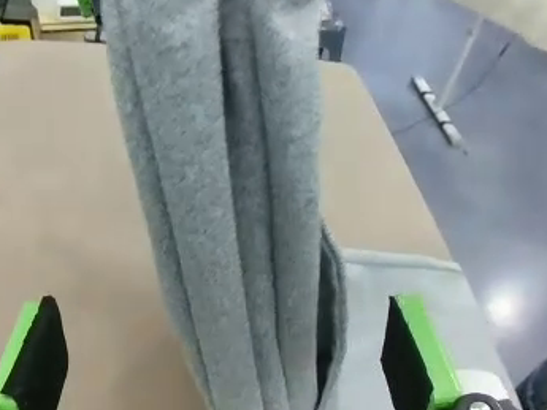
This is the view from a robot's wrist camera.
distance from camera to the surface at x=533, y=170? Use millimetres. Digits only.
2473
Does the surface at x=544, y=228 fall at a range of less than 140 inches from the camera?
yes
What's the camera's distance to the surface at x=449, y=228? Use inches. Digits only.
81.3
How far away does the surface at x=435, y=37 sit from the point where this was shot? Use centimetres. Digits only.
323.0
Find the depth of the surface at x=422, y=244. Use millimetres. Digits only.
695
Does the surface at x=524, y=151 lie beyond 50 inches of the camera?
yes
